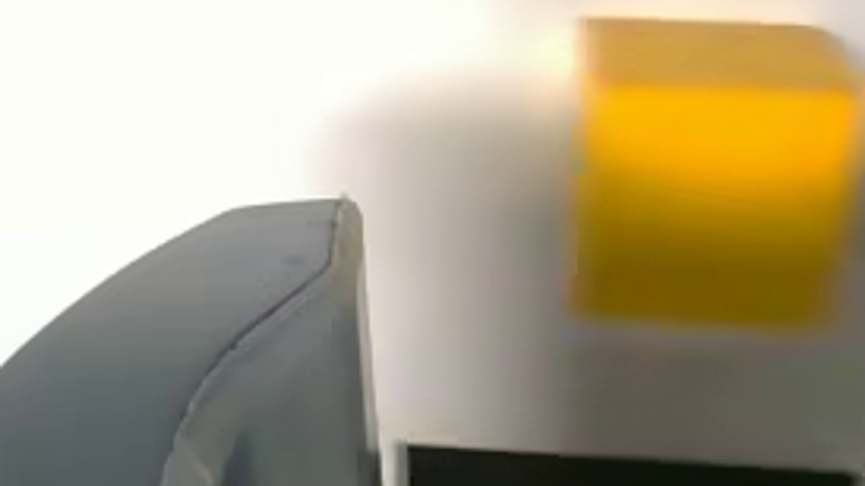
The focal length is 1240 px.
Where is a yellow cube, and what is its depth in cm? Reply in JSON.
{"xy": [724, 134], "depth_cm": 18.5}
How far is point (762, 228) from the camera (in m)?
0.191
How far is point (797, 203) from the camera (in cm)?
18.9
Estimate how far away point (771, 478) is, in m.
0.260
